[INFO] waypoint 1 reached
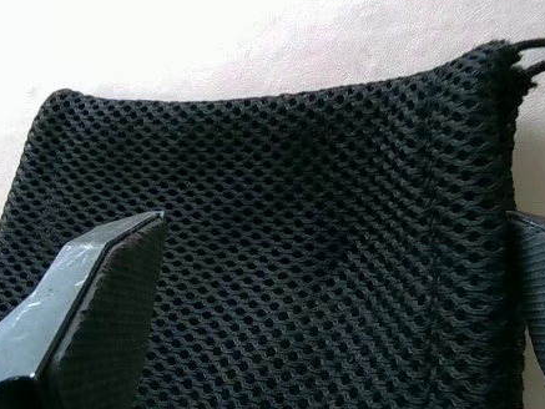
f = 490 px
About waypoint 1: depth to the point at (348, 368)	102 millimeters
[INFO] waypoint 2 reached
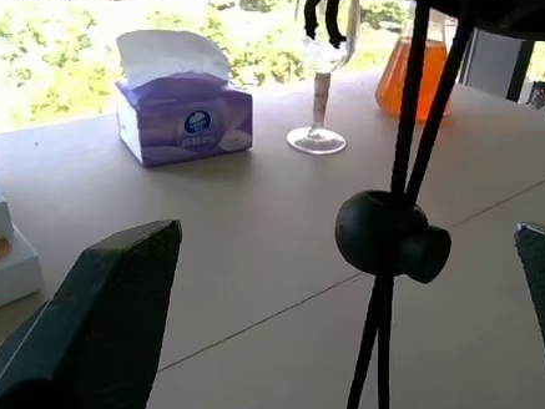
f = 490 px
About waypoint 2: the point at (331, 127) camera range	599 millimeters
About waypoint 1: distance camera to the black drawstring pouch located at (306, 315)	112 millimeters
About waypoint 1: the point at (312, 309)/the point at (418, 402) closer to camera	the point at (418, 402)
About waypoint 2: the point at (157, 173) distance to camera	471 millimeters
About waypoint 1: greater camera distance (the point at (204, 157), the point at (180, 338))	the point at (204, 157)
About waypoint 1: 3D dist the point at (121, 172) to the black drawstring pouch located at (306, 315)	72 millimeters
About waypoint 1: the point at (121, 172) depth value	148 millimeters
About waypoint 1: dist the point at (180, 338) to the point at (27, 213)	65 millimeters
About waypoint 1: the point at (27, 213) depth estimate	149 millimeters
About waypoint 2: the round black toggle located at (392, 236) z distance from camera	100 millimeters
